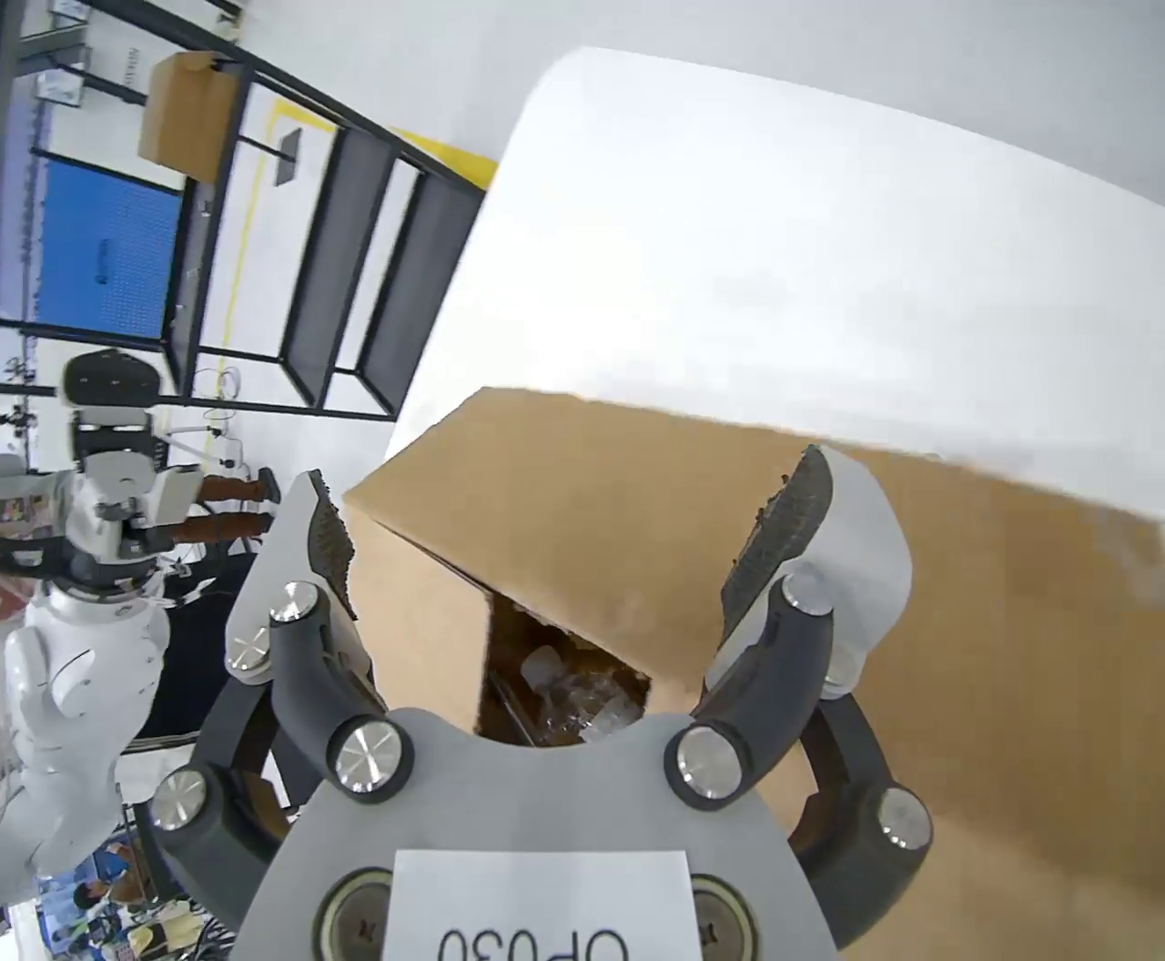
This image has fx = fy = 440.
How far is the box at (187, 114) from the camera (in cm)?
83.2
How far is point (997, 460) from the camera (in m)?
0.185
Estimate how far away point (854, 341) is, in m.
0.219
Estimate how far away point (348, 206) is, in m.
1.137
